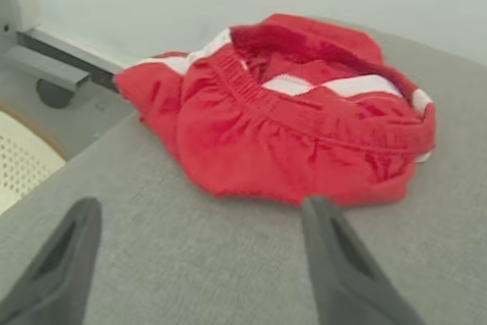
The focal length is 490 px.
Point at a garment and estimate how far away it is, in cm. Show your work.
Position in the image: (284, 114)
Opposite edges: (138, 109), (434, 109)
Size in pixels = 434 - 138 = 296 px
Real size: about 19.6 cm
Distance = focal length * real size / size in pixels = 490 * 19.6 / 296 = 32.4 cm
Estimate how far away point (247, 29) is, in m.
0.363
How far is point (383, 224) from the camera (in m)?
0.280
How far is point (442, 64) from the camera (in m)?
0.430
